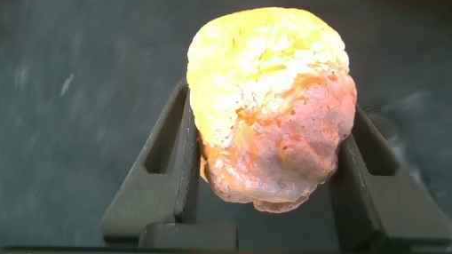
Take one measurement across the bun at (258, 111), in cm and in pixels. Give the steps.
Actual span ~ 4.8 cm
Opposite edges: (194, 121), (356, 97)
Span in pixels = sqrt((356 - 194)**2 + (121 - 97)**2) = 164 px
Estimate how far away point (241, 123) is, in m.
0.077
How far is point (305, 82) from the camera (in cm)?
7.5
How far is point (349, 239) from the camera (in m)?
0.078
